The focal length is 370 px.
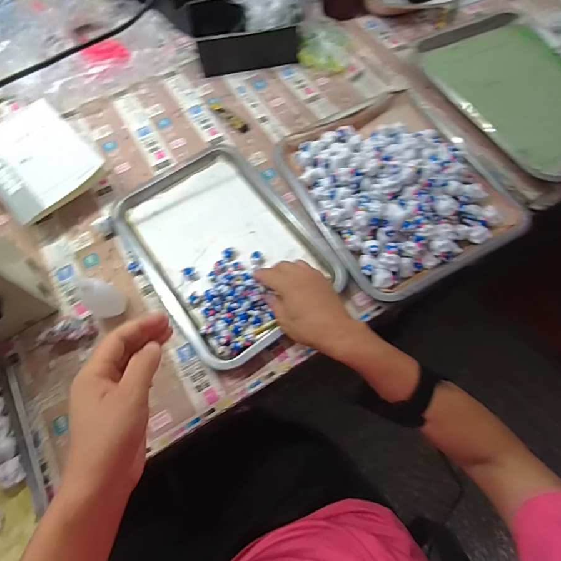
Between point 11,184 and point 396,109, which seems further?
point 396,109

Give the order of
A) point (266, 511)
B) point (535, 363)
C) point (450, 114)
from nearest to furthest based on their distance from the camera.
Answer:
point (266, 511) < point (450, 114) < point (535, 363)

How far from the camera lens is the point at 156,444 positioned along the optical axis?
41.8cm

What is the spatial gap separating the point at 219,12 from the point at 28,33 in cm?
31.2

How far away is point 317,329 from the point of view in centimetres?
38.8

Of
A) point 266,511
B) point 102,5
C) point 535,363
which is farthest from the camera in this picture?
point 535,363

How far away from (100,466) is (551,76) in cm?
77.8

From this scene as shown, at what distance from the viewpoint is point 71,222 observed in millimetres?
547

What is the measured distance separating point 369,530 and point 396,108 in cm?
59.4

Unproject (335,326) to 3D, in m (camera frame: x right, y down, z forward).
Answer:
(0.058, 0.048, 0.385)

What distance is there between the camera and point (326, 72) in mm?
651

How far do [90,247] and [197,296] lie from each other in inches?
7.15

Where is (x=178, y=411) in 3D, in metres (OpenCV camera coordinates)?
(-0.118, 0.151, 0.432)

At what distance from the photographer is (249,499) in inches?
20.07

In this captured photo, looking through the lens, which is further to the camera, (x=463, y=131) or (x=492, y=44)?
(x=492, y=44)

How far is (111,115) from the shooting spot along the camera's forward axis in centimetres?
63.2

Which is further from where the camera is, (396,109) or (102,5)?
(102,5)

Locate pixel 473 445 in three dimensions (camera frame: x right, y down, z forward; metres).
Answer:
(0.189, 0.161, 0.357)

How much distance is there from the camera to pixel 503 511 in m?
0.337

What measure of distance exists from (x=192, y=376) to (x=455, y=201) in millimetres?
408

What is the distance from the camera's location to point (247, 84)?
2.178 ft

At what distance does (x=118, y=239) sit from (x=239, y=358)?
0.253 m

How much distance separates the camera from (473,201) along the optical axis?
0.501 m
